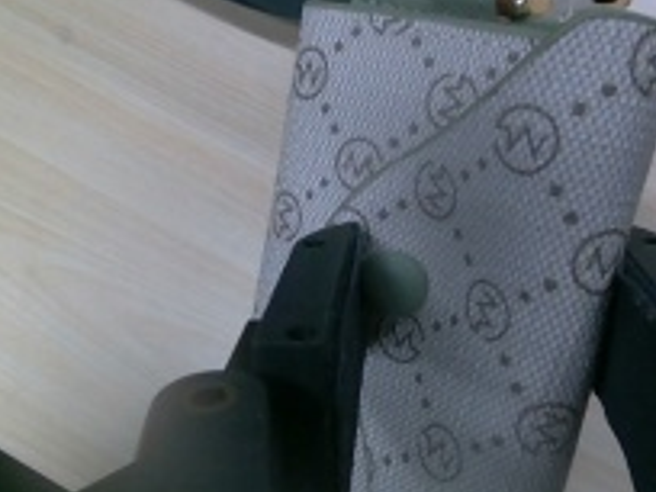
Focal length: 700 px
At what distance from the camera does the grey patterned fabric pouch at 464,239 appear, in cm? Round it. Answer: 8 cm
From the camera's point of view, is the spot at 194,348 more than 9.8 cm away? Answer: yes
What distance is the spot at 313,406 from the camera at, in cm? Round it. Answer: 7 cm
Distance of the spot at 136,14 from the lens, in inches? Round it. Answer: 9 in
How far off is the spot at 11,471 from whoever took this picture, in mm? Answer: 330 mm
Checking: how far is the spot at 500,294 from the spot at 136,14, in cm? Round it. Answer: 19 cm
